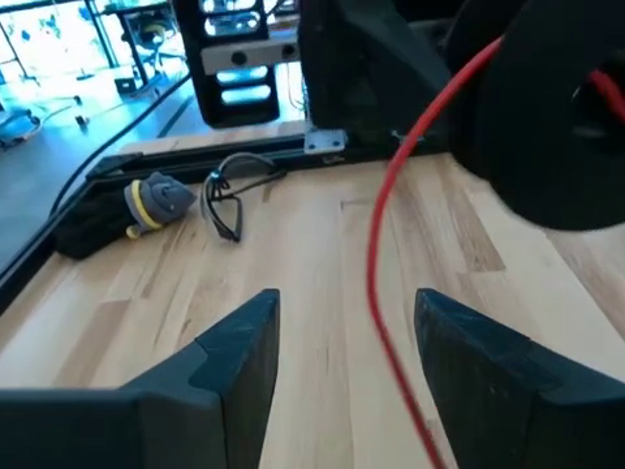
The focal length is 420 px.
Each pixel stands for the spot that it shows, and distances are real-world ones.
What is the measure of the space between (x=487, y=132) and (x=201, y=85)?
0.123 m

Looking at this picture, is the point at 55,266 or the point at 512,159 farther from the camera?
the point at 55,266

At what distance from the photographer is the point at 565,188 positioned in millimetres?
104

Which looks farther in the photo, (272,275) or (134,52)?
(134,52)

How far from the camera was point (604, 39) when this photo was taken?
0.086 m

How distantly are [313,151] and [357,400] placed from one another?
34.1 cm

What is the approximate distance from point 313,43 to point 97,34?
17.769ft

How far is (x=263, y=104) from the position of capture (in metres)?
0.184

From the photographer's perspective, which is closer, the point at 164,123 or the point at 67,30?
the point at 164,123

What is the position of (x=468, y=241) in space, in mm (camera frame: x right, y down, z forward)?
(140, 6, 378)

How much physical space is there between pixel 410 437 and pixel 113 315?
0.878 feet

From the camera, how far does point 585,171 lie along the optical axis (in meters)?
0.102

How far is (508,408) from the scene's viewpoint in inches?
2.56

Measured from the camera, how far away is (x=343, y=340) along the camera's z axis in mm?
307

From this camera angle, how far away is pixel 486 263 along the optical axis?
0.352 meters

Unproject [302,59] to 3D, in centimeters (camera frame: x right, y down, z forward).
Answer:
(-0.4, -6.5, 15.6)

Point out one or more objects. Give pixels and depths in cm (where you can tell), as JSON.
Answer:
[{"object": "red strand", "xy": [374, 261]}, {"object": "spool", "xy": [573, 119], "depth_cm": 9.7}]

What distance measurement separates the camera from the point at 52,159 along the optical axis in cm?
337.6
